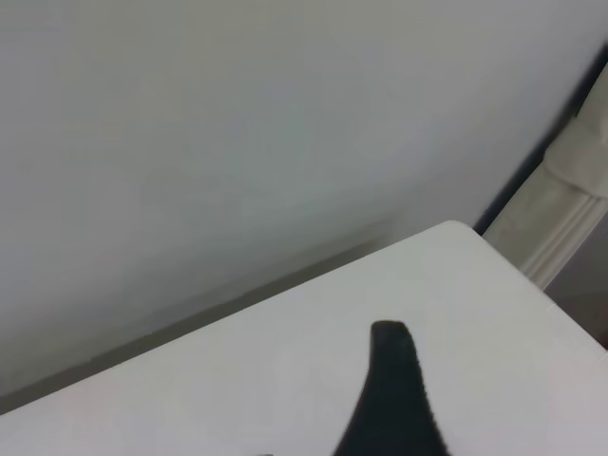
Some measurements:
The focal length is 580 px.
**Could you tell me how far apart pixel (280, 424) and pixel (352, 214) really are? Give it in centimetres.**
36.7

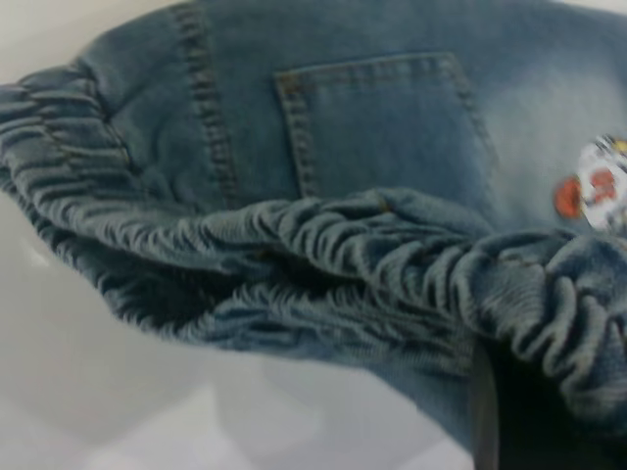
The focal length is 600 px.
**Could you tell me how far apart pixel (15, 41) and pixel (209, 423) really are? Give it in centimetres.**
17.8

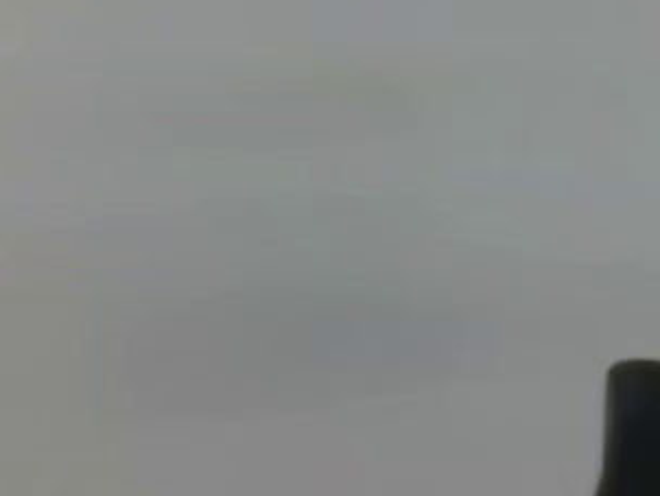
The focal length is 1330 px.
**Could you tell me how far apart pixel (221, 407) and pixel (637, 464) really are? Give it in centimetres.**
33.6

